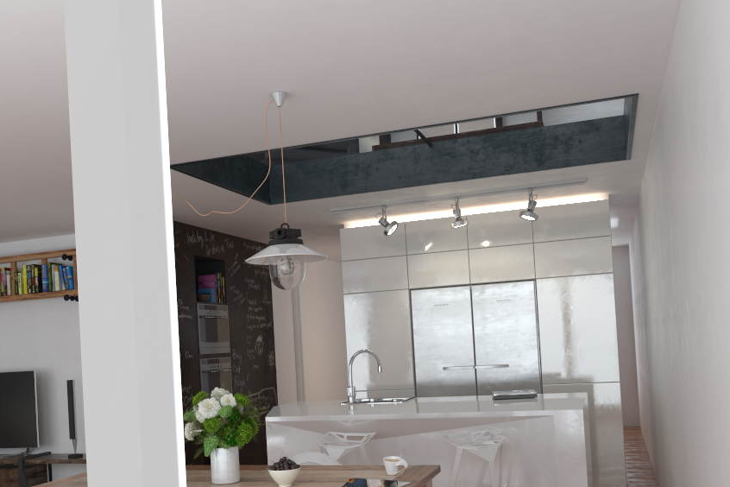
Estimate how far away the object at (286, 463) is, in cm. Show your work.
Edge pixels: (268, 467), (300, 464)
Actual size ≈ 14.1 cm
Size in pixels = √((300 − 268)² + (467 − 464)²) = 32 px
Focal length ≈ 770 px
Depth = focal length × actual size / size in pixels = 770 × 14.1 / 32 = 339.3 cm
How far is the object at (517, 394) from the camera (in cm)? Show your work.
Edge pixels: (492, 395), (537, 393)
Actual size ≈ 32.5 cm
Size in pixels = √((537 − 492)² + (395 − 393)²) = 45 px
Depth = focal length × actual size / size in pixels = 770 × 32.5 / 45 = 556.1 cm
